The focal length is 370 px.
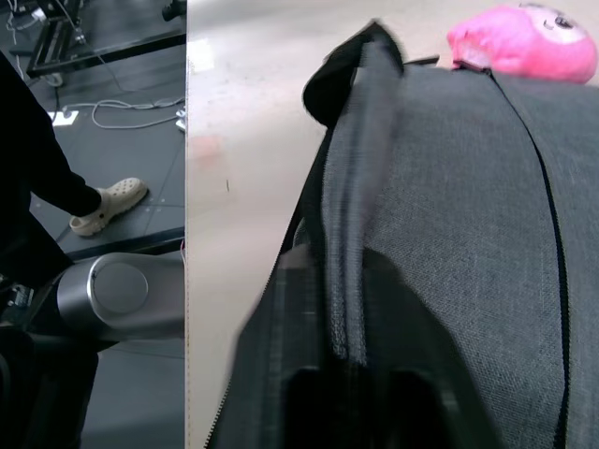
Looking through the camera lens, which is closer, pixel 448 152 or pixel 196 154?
pixel 448 152

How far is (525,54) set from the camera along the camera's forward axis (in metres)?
0.258

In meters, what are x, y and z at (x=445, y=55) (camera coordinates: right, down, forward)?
(0.123, -0.139, 0.306)

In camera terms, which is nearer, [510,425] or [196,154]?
[510,425]

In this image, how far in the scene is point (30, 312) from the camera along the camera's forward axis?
0.402 meters

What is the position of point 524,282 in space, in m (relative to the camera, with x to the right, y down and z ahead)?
(0.066, 0.018, 0.106)

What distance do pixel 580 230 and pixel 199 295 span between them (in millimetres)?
177

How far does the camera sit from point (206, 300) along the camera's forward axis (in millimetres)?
205

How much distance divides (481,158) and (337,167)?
0.083 meters

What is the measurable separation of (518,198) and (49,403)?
0.402 meters

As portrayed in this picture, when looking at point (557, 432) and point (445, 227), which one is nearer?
point (557, 432)

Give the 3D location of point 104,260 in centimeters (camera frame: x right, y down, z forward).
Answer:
(-20.7, 4.1, 39.0)

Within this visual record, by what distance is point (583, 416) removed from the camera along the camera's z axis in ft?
0.287

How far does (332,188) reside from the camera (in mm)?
91

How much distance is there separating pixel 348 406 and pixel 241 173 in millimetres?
211

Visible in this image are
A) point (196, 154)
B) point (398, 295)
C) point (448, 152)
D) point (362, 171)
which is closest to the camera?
point (398, 295)

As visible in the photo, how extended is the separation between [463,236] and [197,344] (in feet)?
0.466

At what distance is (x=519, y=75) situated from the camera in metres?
0.256

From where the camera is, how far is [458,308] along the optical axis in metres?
0.099

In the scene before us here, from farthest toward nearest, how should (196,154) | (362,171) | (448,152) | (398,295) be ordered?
(196,154) → (448,152) → (362,171) → (398,295)

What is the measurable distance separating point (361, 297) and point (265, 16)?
15.06 inches

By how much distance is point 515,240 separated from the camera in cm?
11.6

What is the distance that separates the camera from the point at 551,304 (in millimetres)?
102
